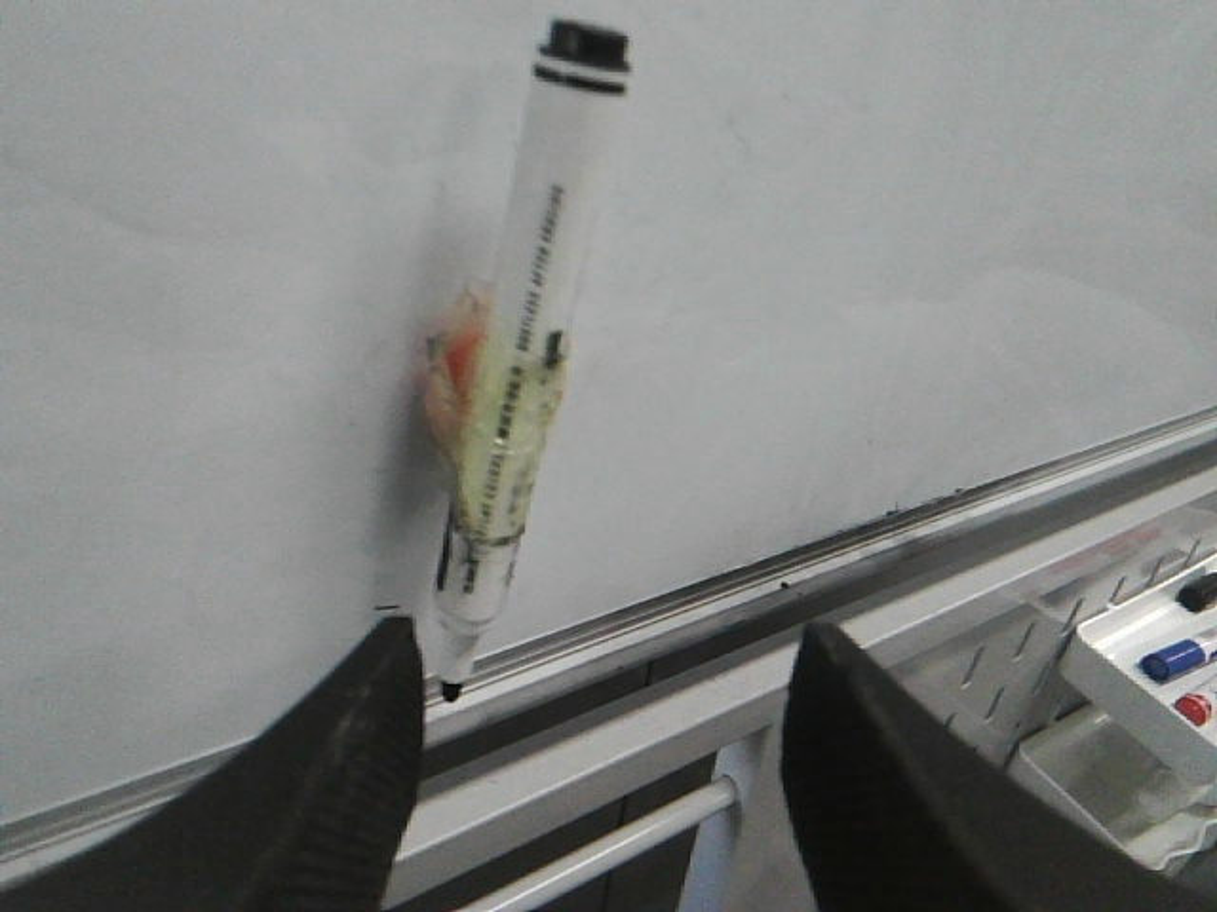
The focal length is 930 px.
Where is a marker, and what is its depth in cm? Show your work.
Pixel: (580, 71)
Opposite edges: (477, 353), (563, 371)
Size in the image = sqrt((563 - 477)^2 + (371 - 353)^2) = 88 px
Physical size: about 1.5 cm
Depth = focal length * physical size / size in the image = 930 * 1.5 / 88 = 15.9 cm
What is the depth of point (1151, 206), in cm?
30.3
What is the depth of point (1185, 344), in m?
0.370
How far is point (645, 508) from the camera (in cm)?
23.3
